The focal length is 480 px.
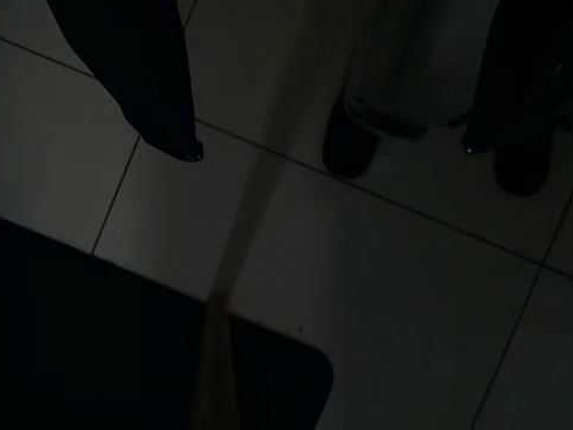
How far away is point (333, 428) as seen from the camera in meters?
0.63

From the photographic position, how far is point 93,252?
63.0 cm

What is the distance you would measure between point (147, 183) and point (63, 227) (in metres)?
0.13

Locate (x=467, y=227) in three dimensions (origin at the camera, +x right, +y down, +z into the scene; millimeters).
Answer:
(234, 16, 608)

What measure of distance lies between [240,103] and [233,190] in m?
0.11

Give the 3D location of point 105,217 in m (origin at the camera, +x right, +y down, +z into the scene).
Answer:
(-0.238, 0.004, 0.626)

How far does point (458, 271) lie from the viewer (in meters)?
0.61

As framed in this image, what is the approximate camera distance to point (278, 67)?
1.968 ft

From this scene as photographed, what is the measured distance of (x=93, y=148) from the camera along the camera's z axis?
617 millimetres

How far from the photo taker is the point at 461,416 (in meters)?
0.63

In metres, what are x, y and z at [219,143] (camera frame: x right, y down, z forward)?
(-0.087, -0.092, 0.612)

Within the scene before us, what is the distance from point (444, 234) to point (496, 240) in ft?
0.22

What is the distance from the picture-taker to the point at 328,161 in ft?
1.98

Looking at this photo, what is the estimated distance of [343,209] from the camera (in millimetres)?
611

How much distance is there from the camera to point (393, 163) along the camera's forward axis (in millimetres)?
606

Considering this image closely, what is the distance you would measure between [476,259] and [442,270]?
0.05m

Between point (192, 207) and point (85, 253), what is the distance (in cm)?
15.2

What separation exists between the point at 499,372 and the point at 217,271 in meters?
0.40
